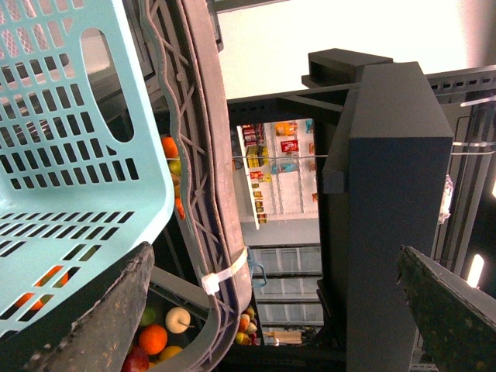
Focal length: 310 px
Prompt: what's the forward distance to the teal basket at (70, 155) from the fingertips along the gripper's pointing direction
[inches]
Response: The teal basket at (70, 155): 8.8 inches.

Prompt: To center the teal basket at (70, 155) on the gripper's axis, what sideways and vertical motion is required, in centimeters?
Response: Shift 19.6 centimeters to the left and 6.3 centimeters down.

